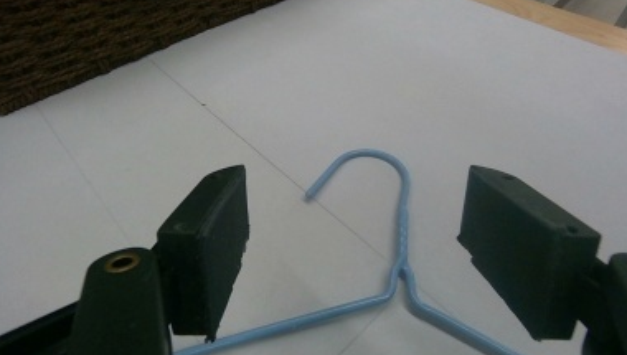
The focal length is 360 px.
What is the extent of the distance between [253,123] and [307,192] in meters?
0.075

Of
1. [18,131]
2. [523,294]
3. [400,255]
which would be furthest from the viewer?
[18,131]

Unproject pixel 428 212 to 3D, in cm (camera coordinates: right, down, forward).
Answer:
(6.6, 2.0, 20.4)

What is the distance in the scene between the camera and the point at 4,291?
181mm

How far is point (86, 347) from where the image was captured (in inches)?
1.98

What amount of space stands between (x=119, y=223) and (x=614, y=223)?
0.279m

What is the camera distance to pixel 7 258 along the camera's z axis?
7.61 inches

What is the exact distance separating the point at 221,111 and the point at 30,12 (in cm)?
14.1

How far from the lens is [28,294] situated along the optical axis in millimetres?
180

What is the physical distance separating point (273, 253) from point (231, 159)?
0.246ft

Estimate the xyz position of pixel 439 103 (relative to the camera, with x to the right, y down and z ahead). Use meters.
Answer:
(0.095, -0.056, 0.265)

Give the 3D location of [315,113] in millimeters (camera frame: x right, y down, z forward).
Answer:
(2, -47, 262)

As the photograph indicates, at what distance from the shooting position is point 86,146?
24.6cm

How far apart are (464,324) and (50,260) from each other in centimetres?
21.1

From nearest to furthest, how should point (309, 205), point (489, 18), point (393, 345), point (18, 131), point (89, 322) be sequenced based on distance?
point (89, 322) < point (393, 345) < point (309, 205) < point (18, 131) < point (489, 18)

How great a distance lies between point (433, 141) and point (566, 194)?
0.084 meters

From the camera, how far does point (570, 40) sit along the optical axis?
1.040 ft

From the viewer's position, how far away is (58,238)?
200 mm

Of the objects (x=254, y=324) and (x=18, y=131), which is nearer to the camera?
(x=254, y=324)

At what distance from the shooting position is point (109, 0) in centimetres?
27.2

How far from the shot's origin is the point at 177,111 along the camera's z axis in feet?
0.874

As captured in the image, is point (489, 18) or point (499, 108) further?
point (489, 18)

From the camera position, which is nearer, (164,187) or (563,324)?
(563,324)
